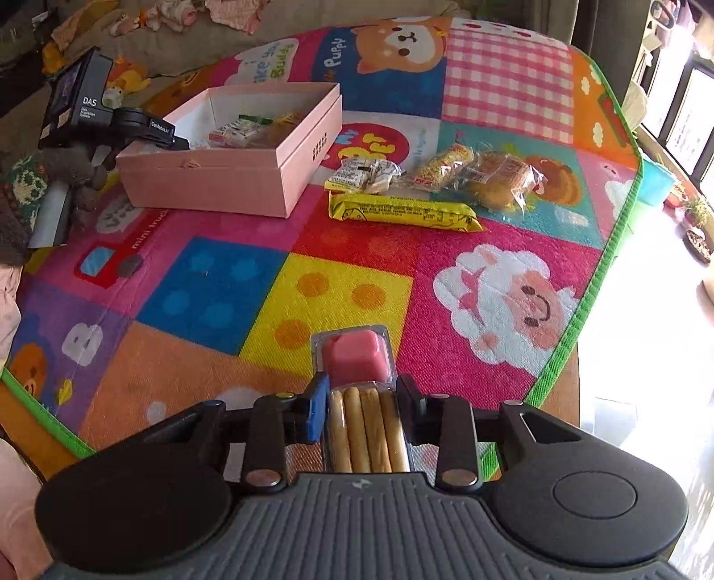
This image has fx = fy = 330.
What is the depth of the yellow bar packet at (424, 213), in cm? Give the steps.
Actual size ~ 12.9 cm
Edge pixels: (328, 204), (476, 218)
Apparent size = sqrt((476 - 328)**2 + (218 - 204)**2) = 149 px
Distance = focal length * actual size / apparent size = 330 * 12.9 / 149 = 28.6 cm
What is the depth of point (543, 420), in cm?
7.6
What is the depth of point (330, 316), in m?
0.230
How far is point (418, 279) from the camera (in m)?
0.252
